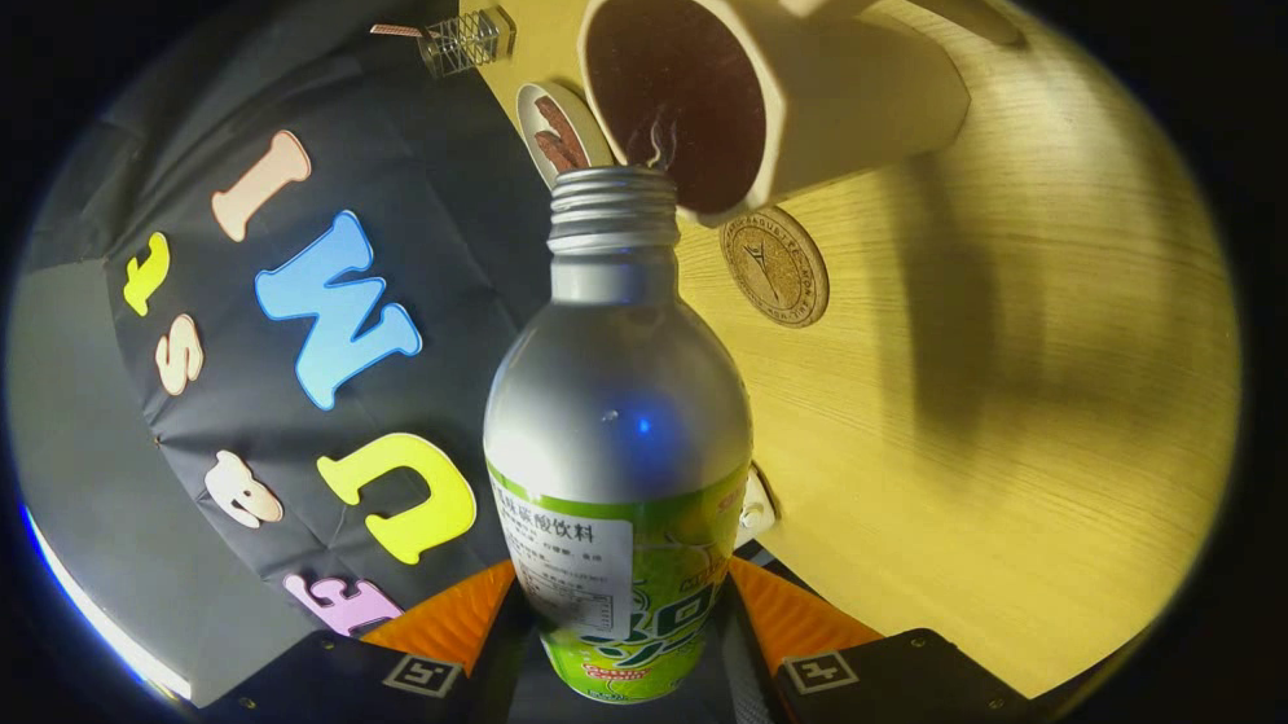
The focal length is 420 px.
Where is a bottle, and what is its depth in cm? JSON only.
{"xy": [615, 406], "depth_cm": 7.7}
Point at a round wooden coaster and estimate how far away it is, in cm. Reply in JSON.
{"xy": [770, 253], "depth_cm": 24.2}
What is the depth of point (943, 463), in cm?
19.6
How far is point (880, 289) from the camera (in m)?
0.178
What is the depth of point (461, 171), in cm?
61.6
